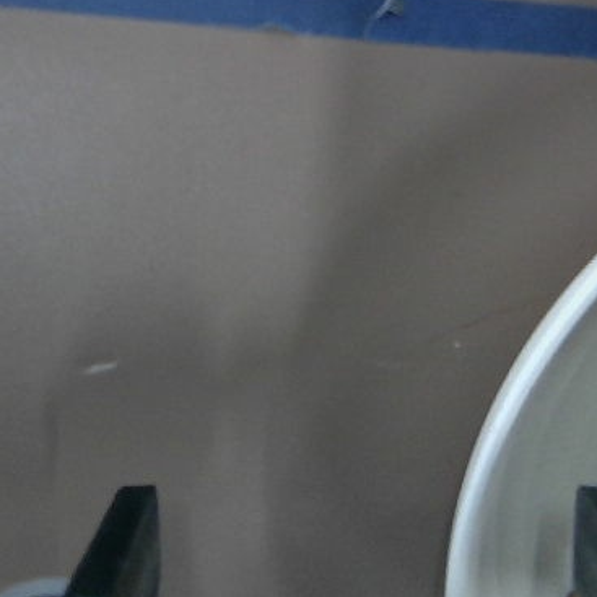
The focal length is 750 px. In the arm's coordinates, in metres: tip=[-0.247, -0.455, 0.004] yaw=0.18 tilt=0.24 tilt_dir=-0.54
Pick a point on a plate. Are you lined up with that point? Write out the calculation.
Plate: pixel (568, 425)
Spot straight below the gripper: (356, 498)
Offset right in the picture ≈ 0.045 m
Offset up in the picture ≈ 0.017 m
Picture right, in the arm's axes = (cos(yaw), sin(yaw)) = (cos(0.18), sin(0.18)) = (0.984, 0.179)
Picture up, in the arm's axes = (-sin(yaw), cos(yaw)) = (-0.179, 0.984)
Move = offset right × picture right + offset up × picture up = 0.045 × (0.984, 0.179) + 0.017 × (-0.179, 0.984) = (0.041, 0.025) m
Goal = tip + move = (-0.247, -0.455) + (0.041, 0.025) = (-0.206, -0.430) m
Distance to move = √(0.041² + 0.025²) = 0.048 m
Lined up (within 0.02 m)? 0.048 ≥ 0.02, so no
